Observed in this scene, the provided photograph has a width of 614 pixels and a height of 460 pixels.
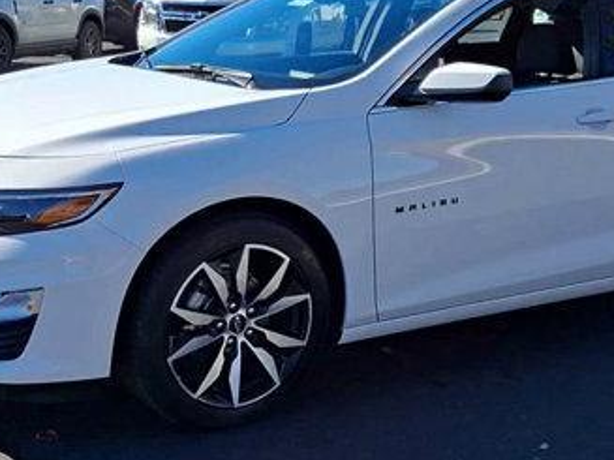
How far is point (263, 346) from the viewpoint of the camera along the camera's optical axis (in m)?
4.36

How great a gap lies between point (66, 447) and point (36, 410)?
0.39 m

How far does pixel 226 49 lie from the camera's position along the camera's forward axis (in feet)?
17.1

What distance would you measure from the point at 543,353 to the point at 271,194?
1.76 meters

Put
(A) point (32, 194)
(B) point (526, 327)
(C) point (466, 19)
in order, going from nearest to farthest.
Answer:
(A) point (32, 194) < (C) point (466, 19) < (B) point (526, 327)

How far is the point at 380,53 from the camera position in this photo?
461 centimetres

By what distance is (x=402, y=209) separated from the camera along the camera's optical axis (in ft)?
14.6

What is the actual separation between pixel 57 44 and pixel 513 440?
14.9m

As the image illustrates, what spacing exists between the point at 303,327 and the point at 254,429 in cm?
41

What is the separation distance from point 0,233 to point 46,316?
12.0 inches

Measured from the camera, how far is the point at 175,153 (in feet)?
13.3

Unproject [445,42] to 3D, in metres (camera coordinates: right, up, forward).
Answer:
(0.55, 0.75, 4.65)

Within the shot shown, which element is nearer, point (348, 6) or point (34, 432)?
point (34, 432)

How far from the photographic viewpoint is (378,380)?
490cm

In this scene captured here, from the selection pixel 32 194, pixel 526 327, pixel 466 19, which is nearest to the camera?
pixel 32 194

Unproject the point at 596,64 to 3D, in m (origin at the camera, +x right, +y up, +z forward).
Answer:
(1.26, 0.72, 5.06)

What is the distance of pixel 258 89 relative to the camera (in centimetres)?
450

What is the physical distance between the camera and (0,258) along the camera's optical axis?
3.82 m

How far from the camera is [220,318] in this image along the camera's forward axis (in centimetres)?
424

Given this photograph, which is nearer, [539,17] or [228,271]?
[228,271]

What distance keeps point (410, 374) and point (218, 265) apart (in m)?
1.20

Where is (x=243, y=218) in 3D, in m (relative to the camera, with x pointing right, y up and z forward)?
(-0.23, 0.04, 4.18)

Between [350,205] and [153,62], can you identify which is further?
[153,62]
